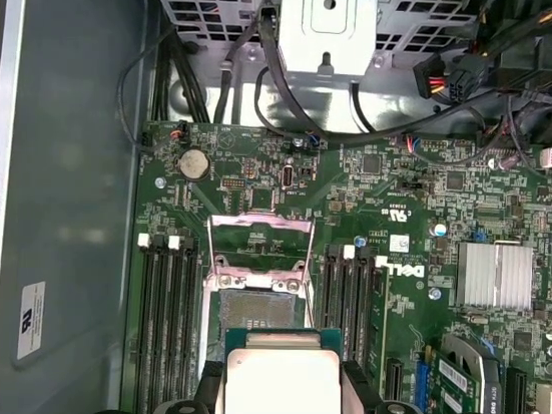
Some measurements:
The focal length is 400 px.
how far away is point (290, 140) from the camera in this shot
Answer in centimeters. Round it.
28 centimeters
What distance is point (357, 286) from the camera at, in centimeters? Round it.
27 centimeters
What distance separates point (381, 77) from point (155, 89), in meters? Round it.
0.17 meters
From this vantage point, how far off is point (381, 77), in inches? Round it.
12 inches
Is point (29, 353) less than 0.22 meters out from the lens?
yes
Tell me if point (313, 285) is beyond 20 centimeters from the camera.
yes
